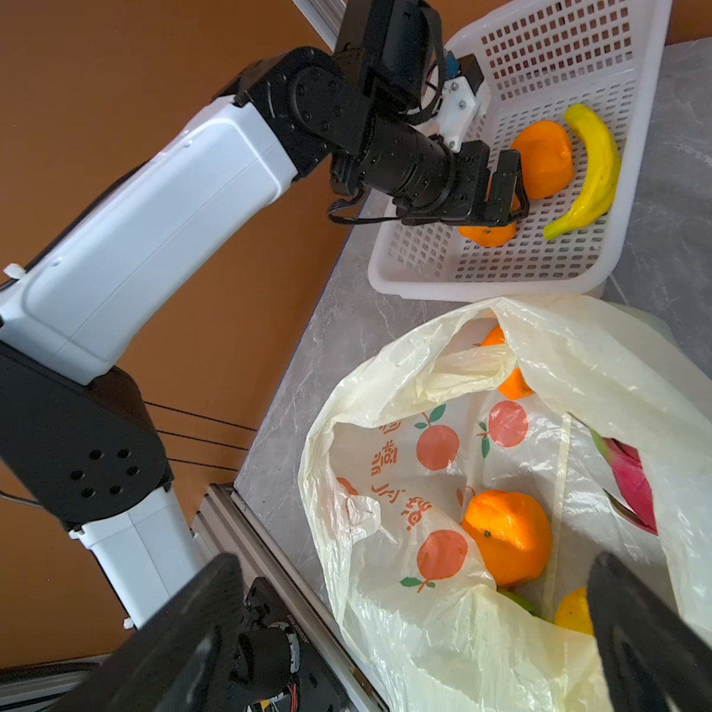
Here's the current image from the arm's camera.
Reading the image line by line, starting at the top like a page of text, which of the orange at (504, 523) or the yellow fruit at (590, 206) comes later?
The orange

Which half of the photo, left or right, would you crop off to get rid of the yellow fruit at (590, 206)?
Right

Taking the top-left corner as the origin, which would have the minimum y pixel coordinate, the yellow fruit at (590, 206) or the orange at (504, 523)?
The yellow fruit

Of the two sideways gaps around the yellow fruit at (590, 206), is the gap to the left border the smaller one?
No

